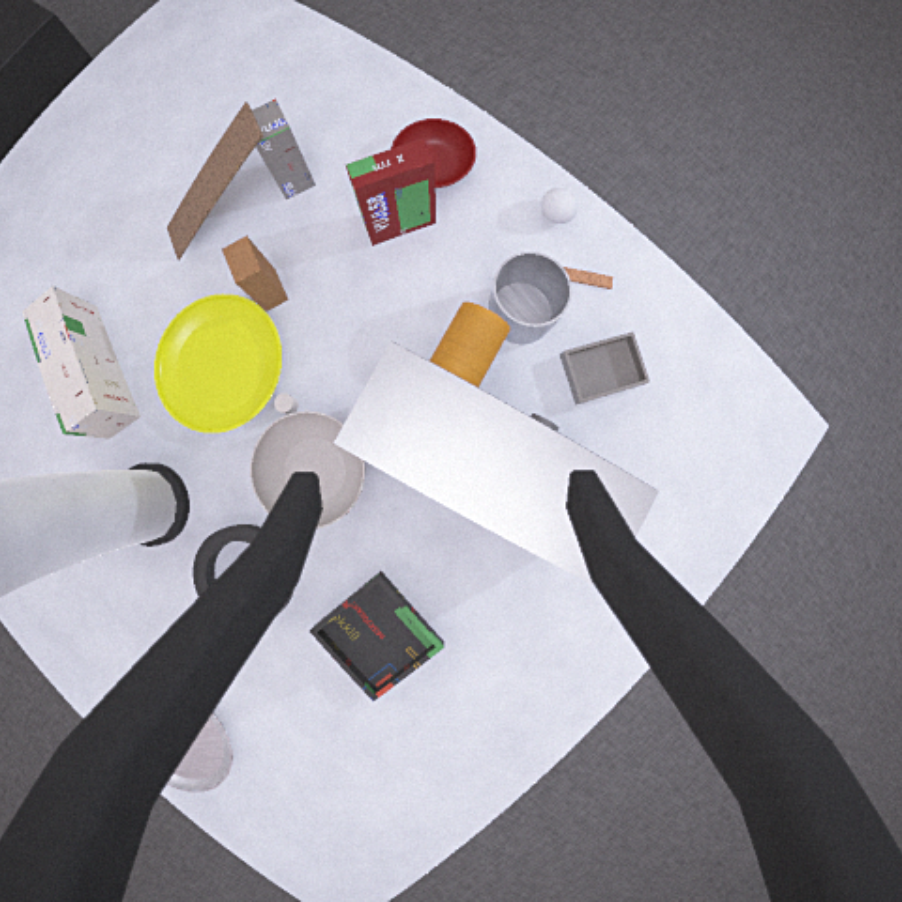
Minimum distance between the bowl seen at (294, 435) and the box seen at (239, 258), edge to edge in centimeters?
12.0

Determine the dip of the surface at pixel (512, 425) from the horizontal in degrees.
0

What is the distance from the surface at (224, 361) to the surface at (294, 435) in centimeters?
11.3

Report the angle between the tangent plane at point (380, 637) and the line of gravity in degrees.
90

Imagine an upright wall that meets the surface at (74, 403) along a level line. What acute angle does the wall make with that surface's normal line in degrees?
0

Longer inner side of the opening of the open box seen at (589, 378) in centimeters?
7.1

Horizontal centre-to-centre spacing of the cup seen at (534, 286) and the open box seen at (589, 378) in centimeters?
10.3

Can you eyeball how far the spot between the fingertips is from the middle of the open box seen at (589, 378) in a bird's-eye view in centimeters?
19.6

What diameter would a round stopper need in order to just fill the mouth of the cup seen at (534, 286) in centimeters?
6.7

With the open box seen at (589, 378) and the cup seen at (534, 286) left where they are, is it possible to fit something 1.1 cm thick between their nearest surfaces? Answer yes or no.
Yes

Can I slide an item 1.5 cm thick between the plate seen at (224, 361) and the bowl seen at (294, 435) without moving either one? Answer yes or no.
Yes

